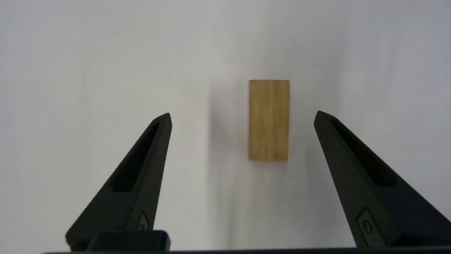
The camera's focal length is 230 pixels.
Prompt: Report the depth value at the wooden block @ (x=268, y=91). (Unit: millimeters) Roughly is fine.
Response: About 156 mm.

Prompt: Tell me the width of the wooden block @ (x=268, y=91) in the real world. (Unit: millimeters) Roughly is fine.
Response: About 27 mm.

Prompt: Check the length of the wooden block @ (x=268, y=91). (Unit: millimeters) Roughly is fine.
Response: About 56 mm.

